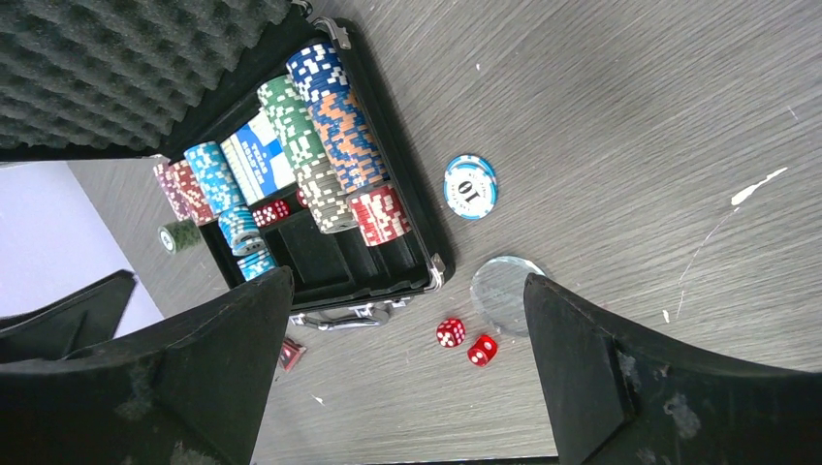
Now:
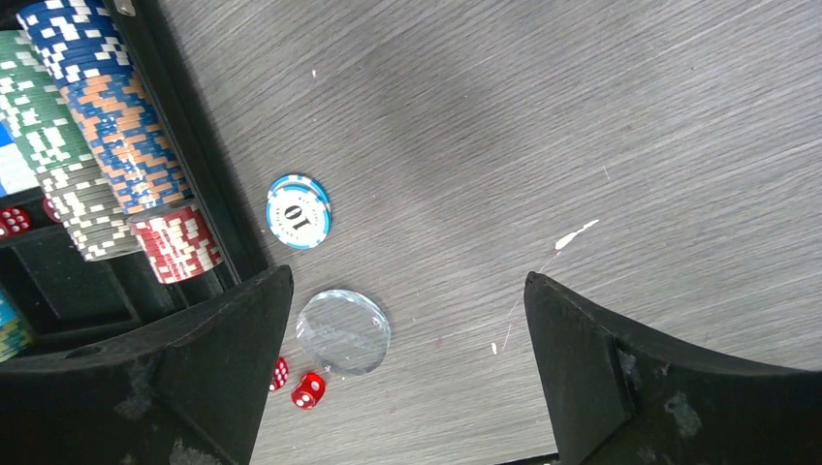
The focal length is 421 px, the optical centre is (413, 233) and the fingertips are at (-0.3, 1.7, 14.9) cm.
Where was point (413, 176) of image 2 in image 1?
[569, 144]
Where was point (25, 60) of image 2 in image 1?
[289, 93]
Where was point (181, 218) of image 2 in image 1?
[381, 194]
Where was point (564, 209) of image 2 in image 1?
[739, 160]
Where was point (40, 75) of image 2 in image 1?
[297, 102]
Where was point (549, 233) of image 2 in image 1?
[722, 188]
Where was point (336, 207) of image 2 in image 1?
[501, 180]
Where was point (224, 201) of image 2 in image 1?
[412, 182]
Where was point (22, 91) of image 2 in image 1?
[287, 114]
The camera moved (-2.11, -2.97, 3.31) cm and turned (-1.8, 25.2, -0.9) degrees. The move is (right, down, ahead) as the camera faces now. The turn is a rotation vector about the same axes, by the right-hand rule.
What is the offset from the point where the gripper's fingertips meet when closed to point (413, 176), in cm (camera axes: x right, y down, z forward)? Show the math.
Match in image 1: (569, 144)
Lens distortion: small
Corrected for the turn = (569, 144) rotated by (1.8, -25.2, 0.9) degrees = (379, 137)
Parallax in y = 137 - 176 = -39 px
Pixels from centre = 137 - 233 = -96 px
Depth = (focal length * move down - pixels from centre * move ahead) / parallax = (421 * (-2.97) - (-96) * 3.31) / (-39) = (-1250.37 - (-317.76)) / (-39) = -932.61 / (-39) = 23.9 cm
Right of the camera = (x - centre x) * depth / focal length = (413 - 413) * 23.9 / 421 = 0.0 cm
Down from the camera = (y - centre y) * depth / focal length = (176 - 233) * 23.9 / 421 = -3.2 cm
Offset = (right, down, depth) - fingertips = (0.0, -3.2, 23.9) - (-0.3, 1.7, 14.9) = (0.3, -4.9, 9.0) cm
Between the fingers? no
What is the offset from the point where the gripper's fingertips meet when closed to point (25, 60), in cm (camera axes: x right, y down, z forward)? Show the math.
Match in image 1: (289, 93)
Lens distortion: small
Corrected for the turn = (289, 93) rotated by (1.8, -25.2, 0.9) degrees = (39, 31)
Parallax in y = 31 - 60 = -29 px
Pixels from centre = 31 - 233 = -202 px
Depth = (focal length * move down - pixels from centre * move ahead) / parallax = (421 * (-2.97) - (-202) * 3.31) / (-29) = (-1250.37 - (-668.62)) / (-29) = -581.75 / (-29) = 20.1 cm
Right of the camera: about -18.7 cm
Down from the camera: about -8.3 cm
Offset = (right, down, depth) - fingertips = (-18.7, -8.3, 20.1) - (-0.3, 1.7, 14.9) = (-18.4, -10.0, 5.2) cm
Between the fingers? no
